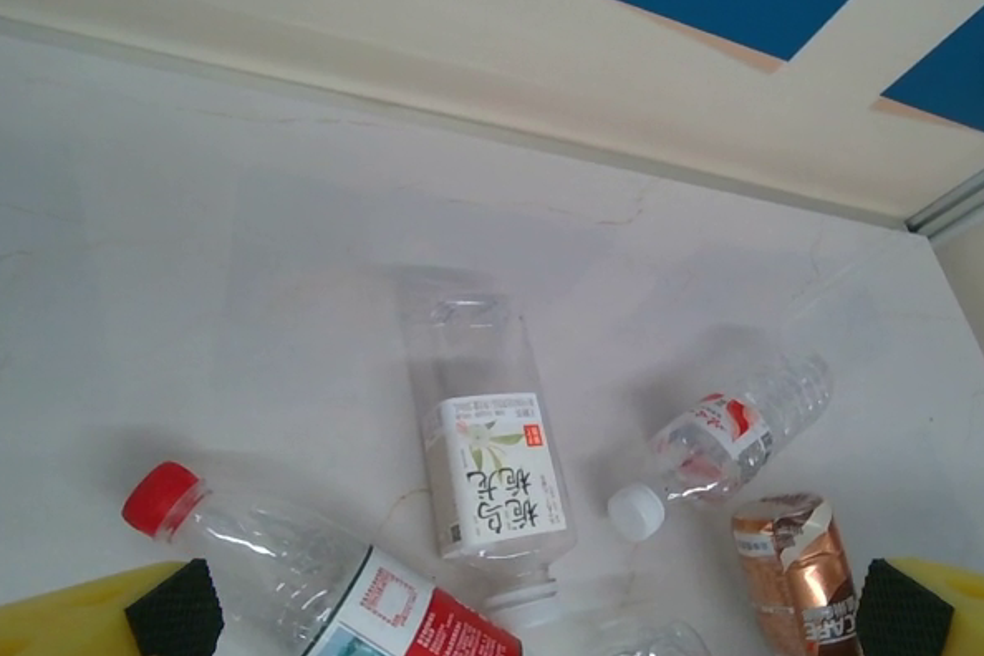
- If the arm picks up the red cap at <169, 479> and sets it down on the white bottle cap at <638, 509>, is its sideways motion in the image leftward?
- No
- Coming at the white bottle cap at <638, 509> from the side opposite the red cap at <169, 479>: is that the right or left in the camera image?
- Right
